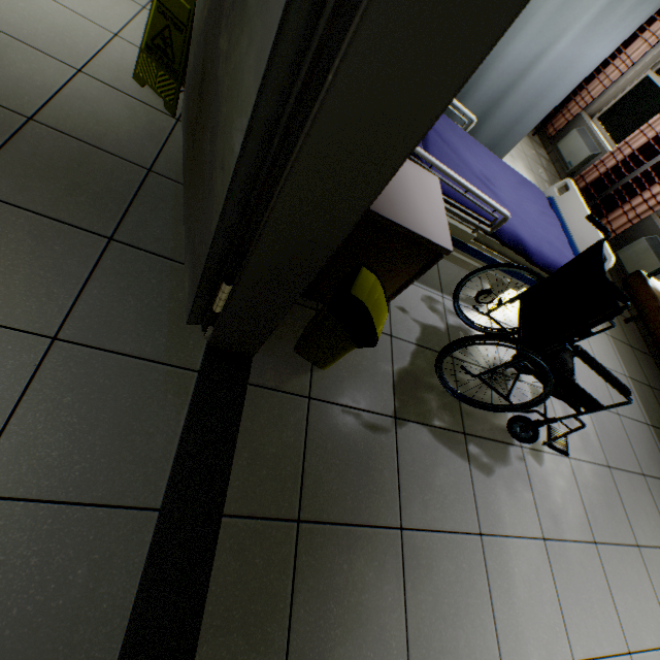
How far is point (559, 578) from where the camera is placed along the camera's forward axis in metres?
1.78

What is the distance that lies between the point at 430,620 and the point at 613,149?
6.65m

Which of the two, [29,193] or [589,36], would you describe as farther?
[589,36]

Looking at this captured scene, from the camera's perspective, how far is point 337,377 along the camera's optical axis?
1676 millimetres

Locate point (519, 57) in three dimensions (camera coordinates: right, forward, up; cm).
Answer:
(146, 254, 210)

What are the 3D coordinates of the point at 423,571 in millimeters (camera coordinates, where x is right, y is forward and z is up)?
(405, 1434, -1051)

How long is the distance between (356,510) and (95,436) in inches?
40.8

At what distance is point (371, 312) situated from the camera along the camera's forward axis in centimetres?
129

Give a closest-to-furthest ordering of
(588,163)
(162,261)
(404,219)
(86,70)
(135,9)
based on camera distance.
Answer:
(404,219) → (162,261) → (86,70) → (135,9) → (588,163)

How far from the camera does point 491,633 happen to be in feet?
4.78

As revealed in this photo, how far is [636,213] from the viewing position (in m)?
4.46

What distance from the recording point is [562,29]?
2383 mm

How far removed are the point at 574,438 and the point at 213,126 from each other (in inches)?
117

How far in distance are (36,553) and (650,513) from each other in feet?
12.0

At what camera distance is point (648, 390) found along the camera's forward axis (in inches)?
138

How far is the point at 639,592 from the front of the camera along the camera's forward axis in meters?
2.04

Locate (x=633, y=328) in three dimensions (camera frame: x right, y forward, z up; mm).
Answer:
(3850, 4184, 20)

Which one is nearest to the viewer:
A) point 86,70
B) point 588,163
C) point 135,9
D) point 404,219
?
point 404,219

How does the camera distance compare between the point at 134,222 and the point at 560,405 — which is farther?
the point at 560,405

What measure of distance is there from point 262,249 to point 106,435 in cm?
84

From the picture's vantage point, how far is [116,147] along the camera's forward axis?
1.66 metres

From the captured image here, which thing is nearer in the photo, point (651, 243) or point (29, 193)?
point (29, 193)

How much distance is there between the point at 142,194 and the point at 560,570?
2951mm
